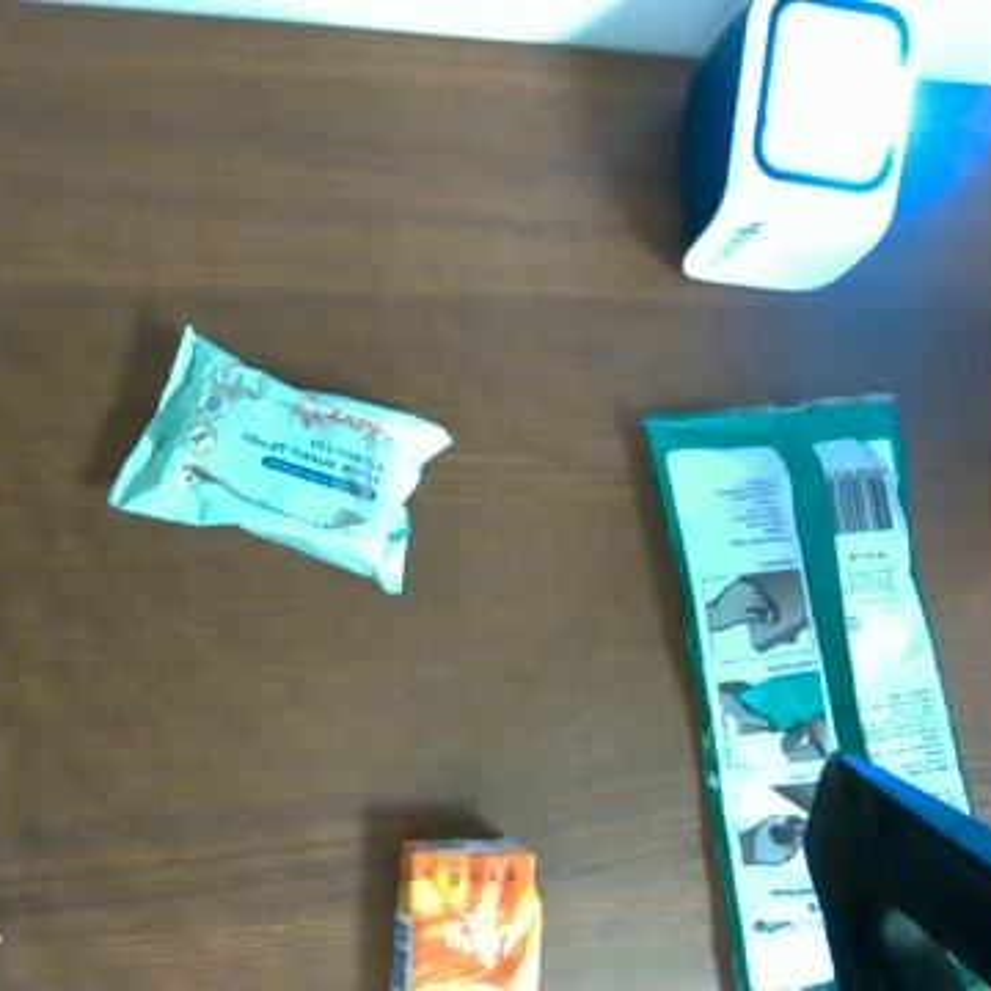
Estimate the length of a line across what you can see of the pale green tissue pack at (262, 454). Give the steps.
True size ≈ 11.2 cm
Edges: (155, 419), (406, 502)
Size in pixels = √((406 - 155)² + (502 - 419)²) = 264 px
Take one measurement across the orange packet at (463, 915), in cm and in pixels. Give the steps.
True size ≈ 5.7 cm
Edges: (397, 915), (538, 915)
Size in pixels = 538 - 397 = 141 px
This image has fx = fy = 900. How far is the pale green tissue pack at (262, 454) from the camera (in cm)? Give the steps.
Depth = focal length × true size / size in pixels = 900 × 11.2 / 264 = 38.2 cm
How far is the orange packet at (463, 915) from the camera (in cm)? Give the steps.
Depth = focal length × true size / size in pixels = 900 × 5.7 / 141 = 36.4 cm
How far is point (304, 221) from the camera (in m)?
0.436
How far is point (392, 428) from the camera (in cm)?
38.6
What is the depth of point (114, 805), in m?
0.364
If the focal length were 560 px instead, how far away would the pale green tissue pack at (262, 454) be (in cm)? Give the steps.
Depth = focal length × true size / size in pixels = 560 × 11.2 / 264 = 23.8 cm
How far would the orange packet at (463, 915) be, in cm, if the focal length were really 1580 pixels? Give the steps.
Depth = focal length × true size / size in pixels = 1580 × 5.7 / 141 = 63.9 cm
